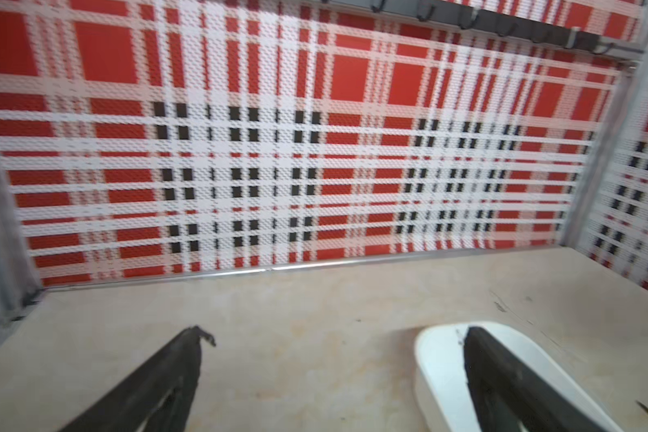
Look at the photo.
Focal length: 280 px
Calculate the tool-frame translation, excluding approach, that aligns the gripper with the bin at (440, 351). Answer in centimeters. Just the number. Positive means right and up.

14.8, -25.9

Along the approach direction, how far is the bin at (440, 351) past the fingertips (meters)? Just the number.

0.172

